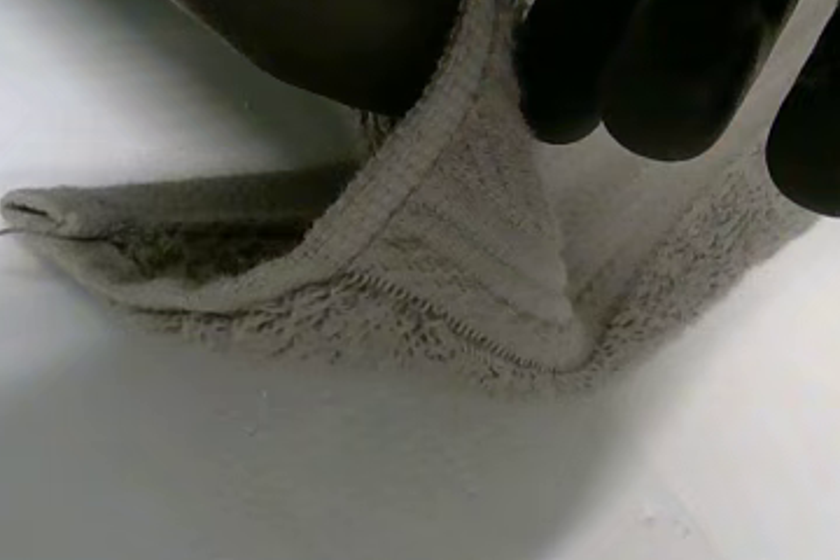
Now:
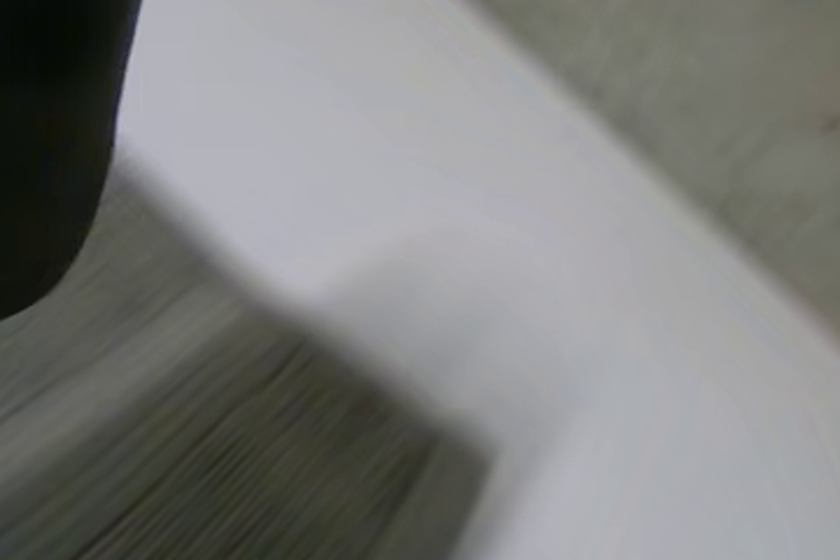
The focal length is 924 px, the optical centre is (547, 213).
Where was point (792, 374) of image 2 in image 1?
out of view
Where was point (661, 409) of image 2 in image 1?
out of view
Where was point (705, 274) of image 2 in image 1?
out of view
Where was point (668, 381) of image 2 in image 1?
out of view
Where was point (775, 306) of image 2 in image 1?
out of view
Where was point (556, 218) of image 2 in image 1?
out of view
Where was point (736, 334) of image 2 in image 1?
out of view
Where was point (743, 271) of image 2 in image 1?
out of view
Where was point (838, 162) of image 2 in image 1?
out of view
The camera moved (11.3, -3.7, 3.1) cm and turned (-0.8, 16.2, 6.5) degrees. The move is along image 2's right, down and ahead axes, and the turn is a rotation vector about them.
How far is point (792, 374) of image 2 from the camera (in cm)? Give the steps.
Match in image 1: out of view, so can't triangulate
Depth ~ 56.2 cm
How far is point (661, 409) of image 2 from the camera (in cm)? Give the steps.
Match in image 1: out of view, so can't triangulate
Depth ~ 46.3 cm
